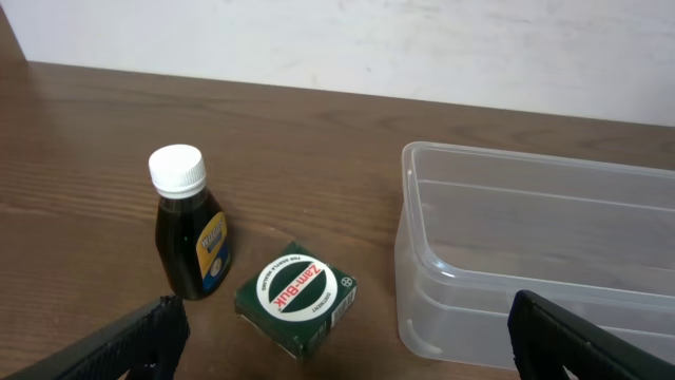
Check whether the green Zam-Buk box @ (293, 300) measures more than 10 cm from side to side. No
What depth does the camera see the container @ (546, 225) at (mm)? 316 mm
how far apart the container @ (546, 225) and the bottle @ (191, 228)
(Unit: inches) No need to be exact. 12 in
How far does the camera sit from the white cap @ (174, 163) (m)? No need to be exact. 0.20 m
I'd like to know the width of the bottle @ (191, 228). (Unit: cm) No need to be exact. 4 cm
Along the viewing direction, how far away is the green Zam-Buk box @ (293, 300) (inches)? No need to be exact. 9 in
